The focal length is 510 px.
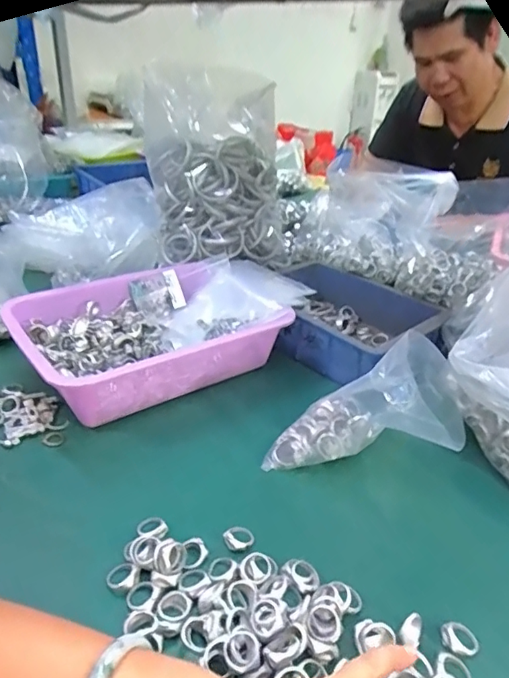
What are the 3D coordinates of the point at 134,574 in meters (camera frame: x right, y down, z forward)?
(-0.089, 0.175, 0.376)

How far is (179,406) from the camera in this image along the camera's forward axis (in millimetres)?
574

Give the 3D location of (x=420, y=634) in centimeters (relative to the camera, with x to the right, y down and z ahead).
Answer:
(11.6, 20.6, 35.2)

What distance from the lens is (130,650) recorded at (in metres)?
0.267

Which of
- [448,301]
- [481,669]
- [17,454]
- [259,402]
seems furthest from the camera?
[448,301]

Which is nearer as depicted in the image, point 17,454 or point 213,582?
point 213,582

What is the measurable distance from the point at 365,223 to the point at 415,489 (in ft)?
1.732

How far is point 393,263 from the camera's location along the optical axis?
74.4 centimetres

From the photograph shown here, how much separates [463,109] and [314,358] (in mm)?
813

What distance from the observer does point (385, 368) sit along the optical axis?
43.2 cm

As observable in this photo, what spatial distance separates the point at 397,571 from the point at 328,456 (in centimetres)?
12.4

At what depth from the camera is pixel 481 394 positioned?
491 millimetres

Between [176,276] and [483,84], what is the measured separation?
0.838 metres

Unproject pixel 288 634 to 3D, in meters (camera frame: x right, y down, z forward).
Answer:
(0.023, 0.198, 0.339)

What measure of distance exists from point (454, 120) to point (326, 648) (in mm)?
1153

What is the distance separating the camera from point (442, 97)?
3.633 ft

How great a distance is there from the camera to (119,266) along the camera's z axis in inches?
30.49

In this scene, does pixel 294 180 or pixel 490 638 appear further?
pixel 294 180

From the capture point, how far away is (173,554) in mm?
384

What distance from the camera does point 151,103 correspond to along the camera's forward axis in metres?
0.770

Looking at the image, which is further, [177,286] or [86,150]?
[86,150]

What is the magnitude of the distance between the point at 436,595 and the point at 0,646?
29.8cm

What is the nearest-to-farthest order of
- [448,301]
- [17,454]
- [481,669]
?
[481,669] → [17,454] → [448,301]
